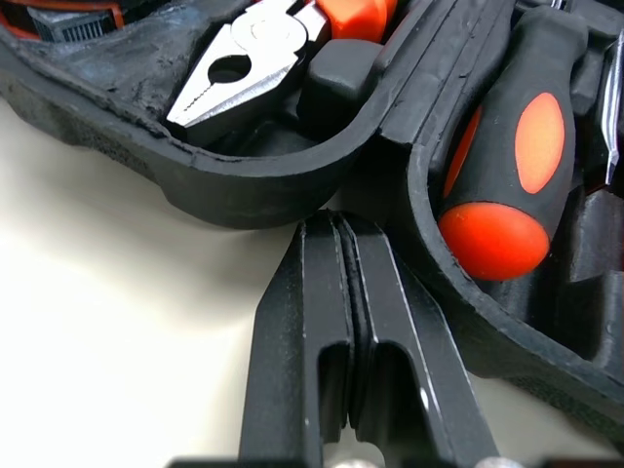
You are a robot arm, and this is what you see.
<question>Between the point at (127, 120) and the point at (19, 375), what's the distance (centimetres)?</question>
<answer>5.8 centimetres</answer>
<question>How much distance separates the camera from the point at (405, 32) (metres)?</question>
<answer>0.096 metres</answer>
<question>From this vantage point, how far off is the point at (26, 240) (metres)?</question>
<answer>0.094 metres</answer>
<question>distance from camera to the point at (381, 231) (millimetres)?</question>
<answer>77 millimetres</answer>
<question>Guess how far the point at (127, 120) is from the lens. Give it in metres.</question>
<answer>0.073 metres</answer>
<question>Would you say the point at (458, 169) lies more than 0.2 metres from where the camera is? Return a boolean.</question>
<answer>false</answer>
